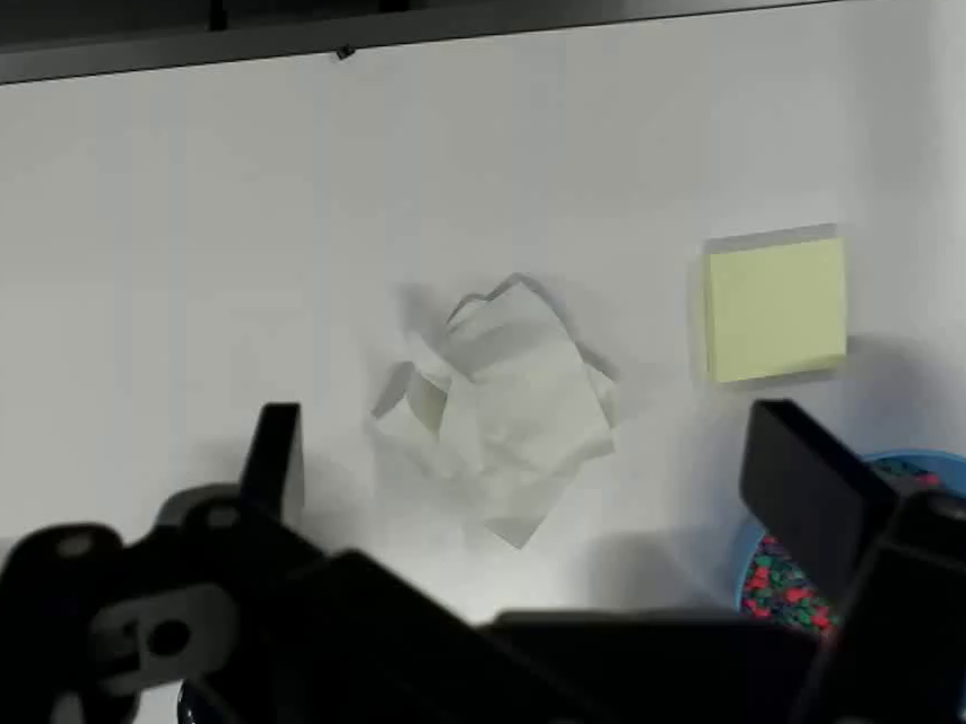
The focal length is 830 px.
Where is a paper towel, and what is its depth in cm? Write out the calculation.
Position in the image: (520, 397)
Opposite edges: (431, 478), (567, 332)
Apparent size = sqrt((567 - 431)**2 + (478 - 332)**2) = 200 px
Physical size ~ 12.4 cm
Depth = focal length * physical size / apparent size = 830 * 12.4 / 200 = 51.5 cm
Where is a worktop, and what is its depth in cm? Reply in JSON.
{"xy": [97, 249], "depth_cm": 49.5}
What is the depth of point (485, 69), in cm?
47.2
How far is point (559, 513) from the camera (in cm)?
52.9
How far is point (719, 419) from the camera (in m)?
0.514
